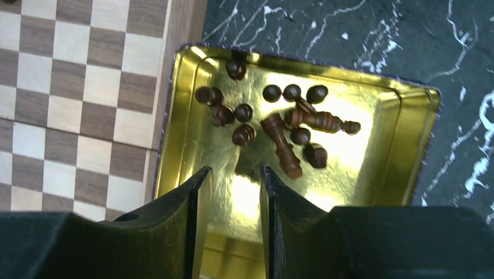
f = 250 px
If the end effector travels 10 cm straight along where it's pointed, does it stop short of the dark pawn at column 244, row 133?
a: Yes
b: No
b: No
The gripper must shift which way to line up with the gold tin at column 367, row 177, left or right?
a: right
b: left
a: right
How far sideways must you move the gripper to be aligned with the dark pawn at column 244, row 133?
0.6 cm right.
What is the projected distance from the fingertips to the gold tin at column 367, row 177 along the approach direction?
2.7 cm.
